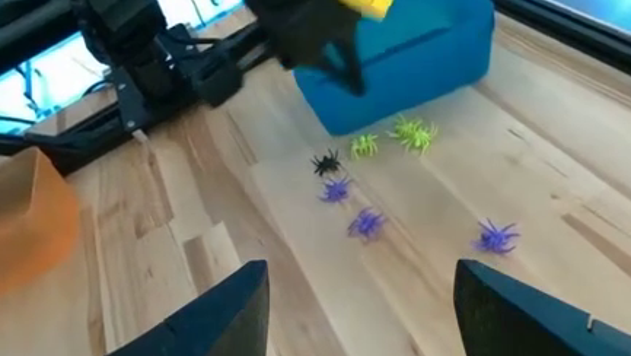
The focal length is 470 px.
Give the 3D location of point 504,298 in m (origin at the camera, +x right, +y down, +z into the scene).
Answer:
(0.034, 0.021, 0.082)

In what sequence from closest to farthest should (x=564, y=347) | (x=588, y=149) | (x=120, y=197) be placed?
(x=564, y=347) < (x=588, y=149) < (x=120, y=197)

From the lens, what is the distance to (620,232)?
30.8cm

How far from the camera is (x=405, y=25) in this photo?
1.732ft

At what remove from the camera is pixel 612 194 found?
32.7 cm

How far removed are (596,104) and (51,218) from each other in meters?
0.514

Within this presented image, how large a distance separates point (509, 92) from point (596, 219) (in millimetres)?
153

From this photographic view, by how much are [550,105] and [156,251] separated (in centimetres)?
37.8

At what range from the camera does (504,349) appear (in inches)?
3.19

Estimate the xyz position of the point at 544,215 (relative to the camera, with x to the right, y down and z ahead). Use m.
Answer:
(0.165, 0.027, 0.335)

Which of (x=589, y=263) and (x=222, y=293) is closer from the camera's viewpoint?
(x=222, y=293)

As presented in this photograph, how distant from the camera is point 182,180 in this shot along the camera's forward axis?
1.668ft

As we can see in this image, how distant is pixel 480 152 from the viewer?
39.4 centimetres

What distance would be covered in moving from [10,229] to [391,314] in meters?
0.361

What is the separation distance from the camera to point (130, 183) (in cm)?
53.8

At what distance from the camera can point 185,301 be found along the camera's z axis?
0.396 meters

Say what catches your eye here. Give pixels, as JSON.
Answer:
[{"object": "teal tray", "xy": [410, 38]}]

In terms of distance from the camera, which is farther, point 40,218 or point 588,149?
point 40,218
